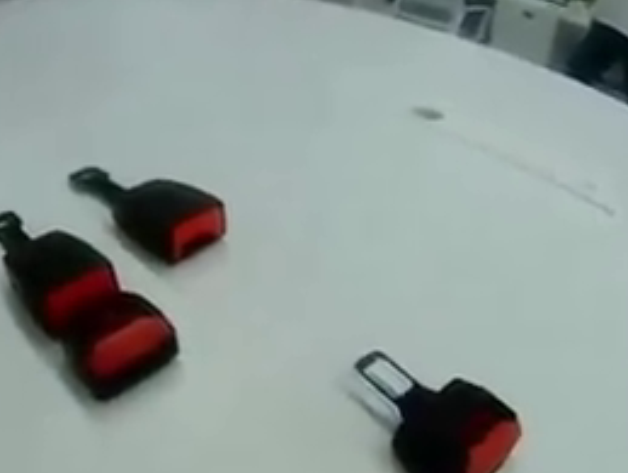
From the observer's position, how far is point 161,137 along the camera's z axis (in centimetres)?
52.7

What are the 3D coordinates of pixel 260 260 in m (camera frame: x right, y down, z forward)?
(-0.038, 0.017, 0.368)

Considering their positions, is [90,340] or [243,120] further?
[243,120]

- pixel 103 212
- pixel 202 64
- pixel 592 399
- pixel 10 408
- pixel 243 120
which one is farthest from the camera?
pixel 202 64

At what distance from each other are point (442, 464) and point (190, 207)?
23.3 cm

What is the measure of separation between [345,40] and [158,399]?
0.852 metres

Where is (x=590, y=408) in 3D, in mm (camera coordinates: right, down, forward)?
(184, 104, 290)

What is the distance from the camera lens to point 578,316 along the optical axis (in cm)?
37.4

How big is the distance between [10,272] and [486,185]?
0.473 meters

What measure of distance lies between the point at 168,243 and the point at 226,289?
0.051m

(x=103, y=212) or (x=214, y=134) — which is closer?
(x=103, y=212)

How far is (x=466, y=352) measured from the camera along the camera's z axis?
1.041 feet

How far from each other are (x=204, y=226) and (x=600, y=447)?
30.1 cm

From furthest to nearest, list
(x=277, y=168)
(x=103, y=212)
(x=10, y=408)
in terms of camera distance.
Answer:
(x=277, y=168) → (x=103, y=212) → (x=10, y=408)

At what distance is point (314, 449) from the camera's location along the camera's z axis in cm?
23.9

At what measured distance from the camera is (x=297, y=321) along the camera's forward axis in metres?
0.318

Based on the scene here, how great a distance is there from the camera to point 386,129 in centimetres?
63.7

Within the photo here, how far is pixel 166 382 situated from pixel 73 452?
0.065 metres

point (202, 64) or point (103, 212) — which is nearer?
point (103, 212)

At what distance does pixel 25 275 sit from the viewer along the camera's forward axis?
273 mm

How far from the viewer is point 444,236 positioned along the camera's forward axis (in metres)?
0.439

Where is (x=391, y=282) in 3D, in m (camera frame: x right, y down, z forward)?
(0.056, 0.032, 0.368)

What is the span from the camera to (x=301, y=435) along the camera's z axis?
246mm
